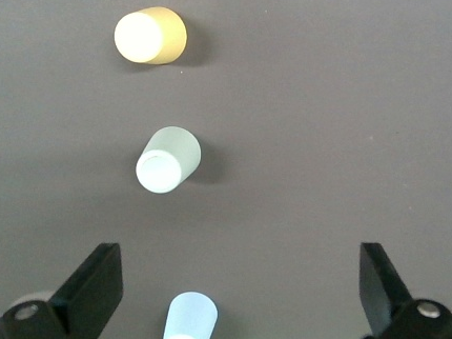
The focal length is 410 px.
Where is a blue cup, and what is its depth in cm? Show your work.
Position in the image: (189, 330)
Edges: (165, 323), (210, 336)
Apparent span = √((210 - 165)² + (336 - 323)²) = 47 px
True span ≈ 6.8 cm
Depth = focal length × true span / apparent span = 410 × 6.8 / 47 = 59.3 cm
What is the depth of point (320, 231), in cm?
60.1
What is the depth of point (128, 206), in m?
0.599
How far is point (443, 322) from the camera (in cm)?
9.9
